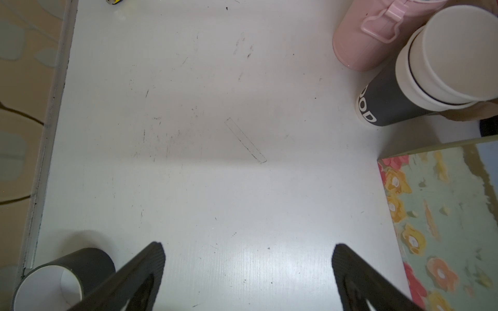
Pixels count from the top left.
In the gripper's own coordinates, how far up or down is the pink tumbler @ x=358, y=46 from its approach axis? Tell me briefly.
You need 0.107 metres up.

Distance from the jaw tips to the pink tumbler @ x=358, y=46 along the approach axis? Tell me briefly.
That'd be 0.231 metres.

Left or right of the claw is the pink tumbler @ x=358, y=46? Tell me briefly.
Right for the pink tumbler @ x=358, y=46.

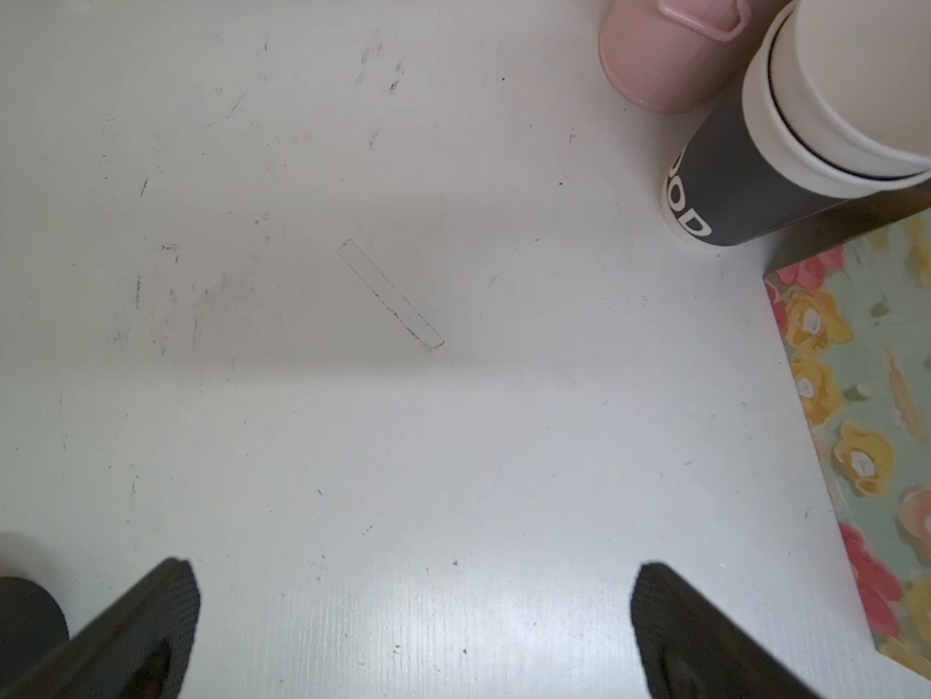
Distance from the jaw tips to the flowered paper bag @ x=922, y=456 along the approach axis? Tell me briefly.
That'd be 0.102 metres.

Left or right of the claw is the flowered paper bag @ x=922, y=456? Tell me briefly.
Right for the flowered paper bag @ x=922, y=456.

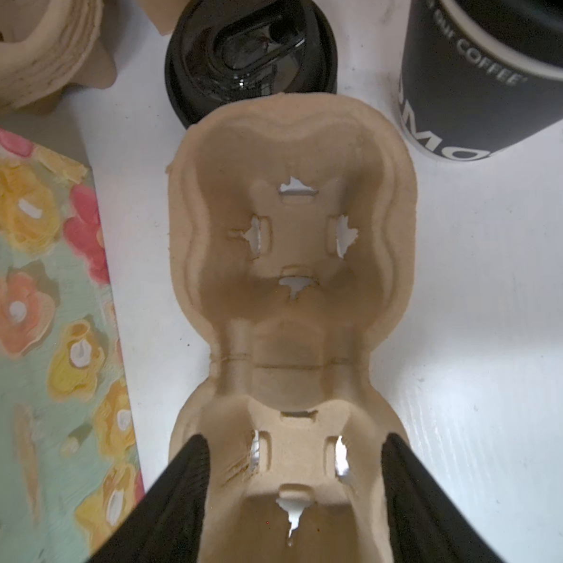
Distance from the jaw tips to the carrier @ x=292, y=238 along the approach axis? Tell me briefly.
That'd be 0.097 metres.

